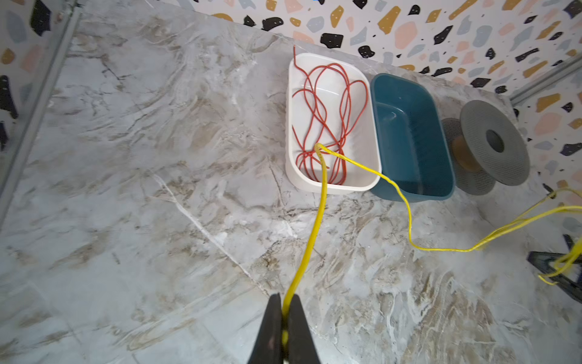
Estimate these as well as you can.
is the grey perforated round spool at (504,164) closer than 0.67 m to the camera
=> Yes
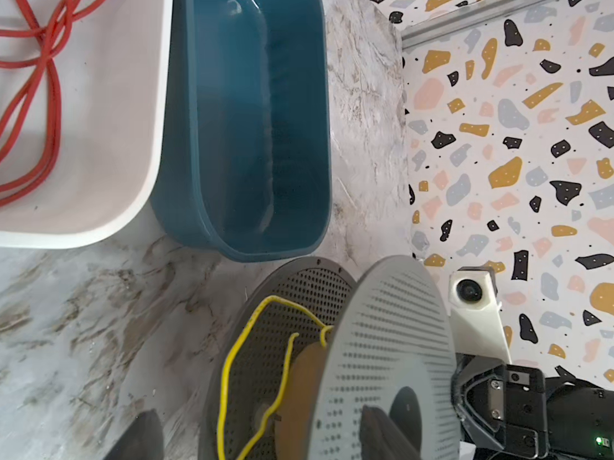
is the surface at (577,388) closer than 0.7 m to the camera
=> Yes
